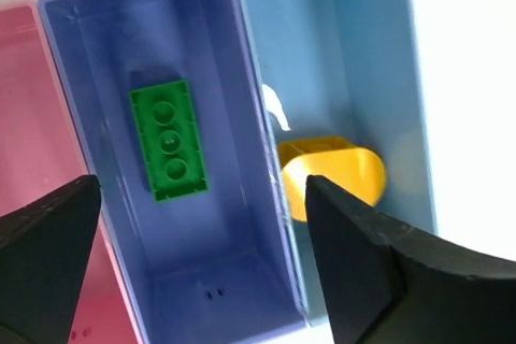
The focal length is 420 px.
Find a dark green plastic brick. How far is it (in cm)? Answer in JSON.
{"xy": [163, 106], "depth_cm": 22.5}
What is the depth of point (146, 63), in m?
0.230
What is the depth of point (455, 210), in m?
0.284
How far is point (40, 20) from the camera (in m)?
0.153
